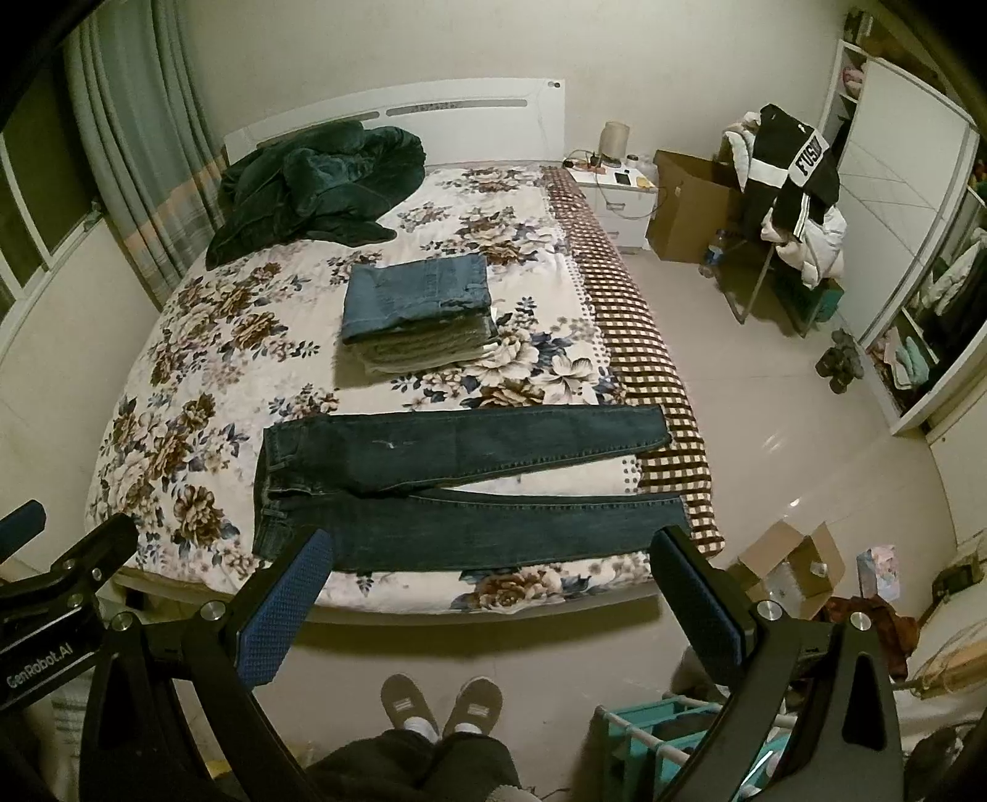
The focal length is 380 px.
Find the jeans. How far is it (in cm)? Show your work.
Position in the image: (358, 477)
Opposite edges: (466, 413), (472, 569)
Span in the image = √((472 - 466)² + (569 - 413)²) = 156 px
Actual span ≈ 31.0 cm
Distance = focal length · actual span / span in the image = 380 · 31.0 / 156 = 75.5 cm
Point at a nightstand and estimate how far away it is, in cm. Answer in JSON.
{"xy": [622, 207], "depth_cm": 156.0}
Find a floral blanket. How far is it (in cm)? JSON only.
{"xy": [245, 352], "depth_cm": 88.1}
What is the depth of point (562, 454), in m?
0.730
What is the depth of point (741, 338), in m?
1.545
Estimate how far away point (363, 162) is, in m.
1.237
